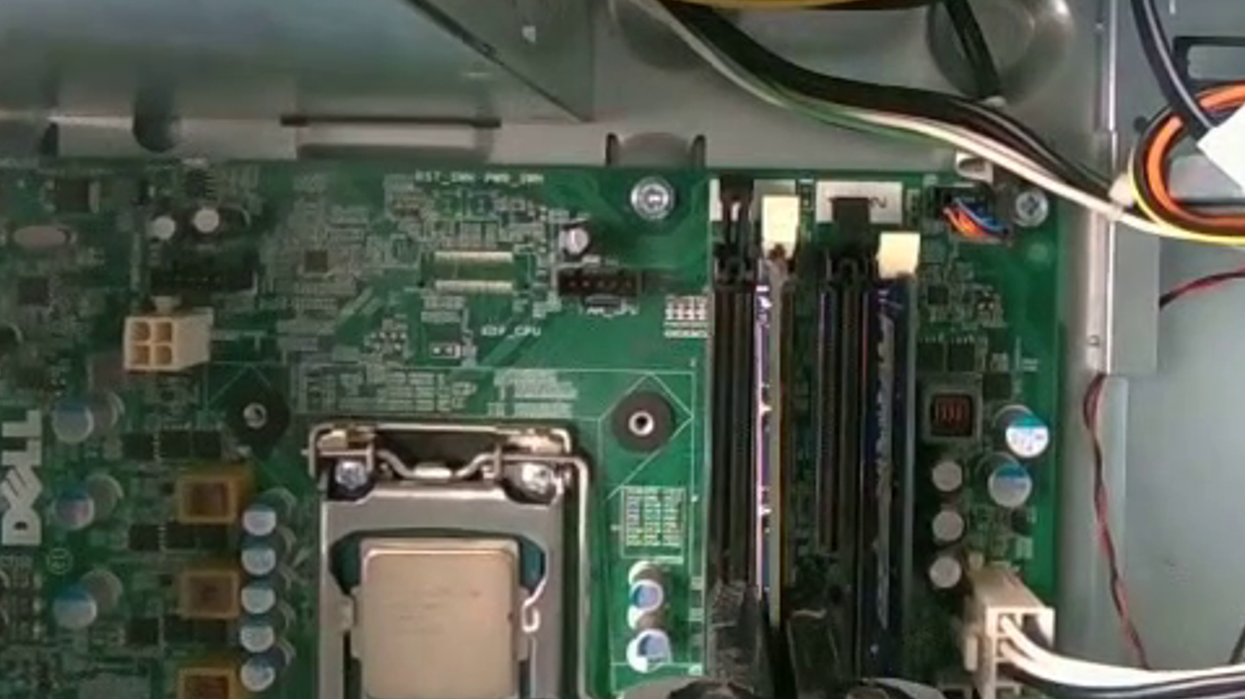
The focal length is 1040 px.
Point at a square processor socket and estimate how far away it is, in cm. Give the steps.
Location: (432, 640)
Edges: (354, 623), (515, 623)
Size in the image = 515 − 354 = 161 px
True size ≈ 3.1 cm
Depth = focal length × true size / size in the image = 1040 × 3.1 / 161 = 20.0 cm
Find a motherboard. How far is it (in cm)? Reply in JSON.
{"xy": [287, 469], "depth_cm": 19.8}
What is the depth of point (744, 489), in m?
0.189
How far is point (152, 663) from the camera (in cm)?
19.9
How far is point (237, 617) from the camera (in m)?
0.197
